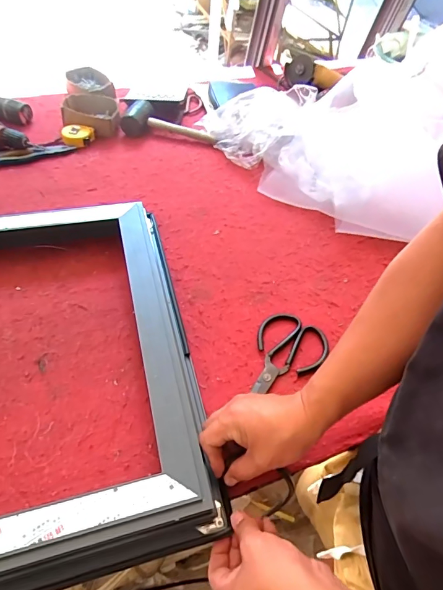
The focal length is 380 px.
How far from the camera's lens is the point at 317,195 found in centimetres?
85.7

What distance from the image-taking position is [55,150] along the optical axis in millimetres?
929

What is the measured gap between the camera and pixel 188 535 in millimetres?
443

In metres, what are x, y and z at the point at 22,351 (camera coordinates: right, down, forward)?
(-0.300, 0.085, 0.579)

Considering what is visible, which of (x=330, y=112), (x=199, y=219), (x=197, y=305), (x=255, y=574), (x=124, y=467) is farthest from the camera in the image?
(x=330, y=112)

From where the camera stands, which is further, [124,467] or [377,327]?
[124,467]

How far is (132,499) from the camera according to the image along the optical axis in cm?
41.0

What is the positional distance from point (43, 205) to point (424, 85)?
95.7cm

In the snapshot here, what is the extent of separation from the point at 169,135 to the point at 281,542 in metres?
0.94

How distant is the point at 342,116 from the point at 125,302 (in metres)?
0.67

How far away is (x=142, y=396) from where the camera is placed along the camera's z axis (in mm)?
549

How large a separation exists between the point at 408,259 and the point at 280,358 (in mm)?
274

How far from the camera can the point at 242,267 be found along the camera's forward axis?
723mm

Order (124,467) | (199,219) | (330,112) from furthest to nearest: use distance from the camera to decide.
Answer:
(330,112), (199,219), (124,467)

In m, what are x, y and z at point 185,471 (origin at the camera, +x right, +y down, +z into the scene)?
(-0.041, 0.198, 0.430)

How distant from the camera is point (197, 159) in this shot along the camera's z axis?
3.127 ft

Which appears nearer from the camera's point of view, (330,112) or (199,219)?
(199,219)

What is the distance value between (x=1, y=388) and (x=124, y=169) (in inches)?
22.76

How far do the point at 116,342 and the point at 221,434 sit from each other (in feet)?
0.81

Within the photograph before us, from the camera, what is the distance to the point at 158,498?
41.3 centimetres

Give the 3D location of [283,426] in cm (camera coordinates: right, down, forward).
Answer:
(6.8, 14.3, 41.8)

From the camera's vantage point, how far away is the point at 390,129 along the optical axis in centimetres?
90.0

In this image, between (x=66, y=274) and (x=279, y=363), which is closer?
(x=279, y=363)
